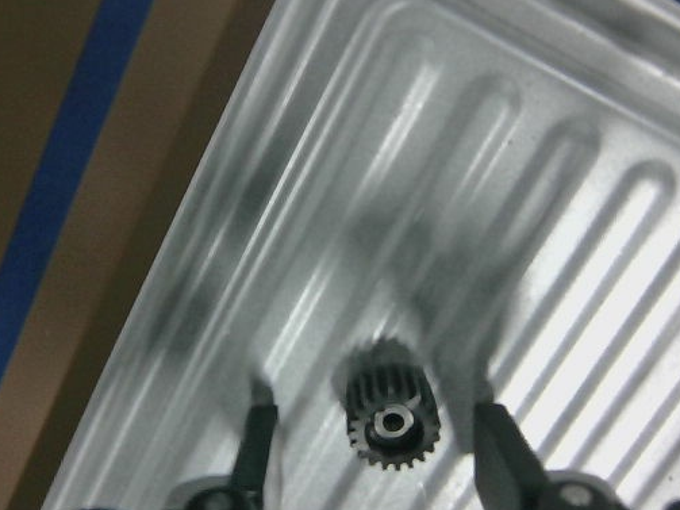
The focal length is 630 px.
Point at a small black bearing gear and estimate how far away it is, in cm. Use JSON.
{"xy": [391, 409], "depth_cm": 14.5}
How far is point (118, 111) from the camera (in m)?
0.139
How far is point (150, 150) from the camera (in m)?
0.141
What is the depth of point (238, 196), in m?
0.142
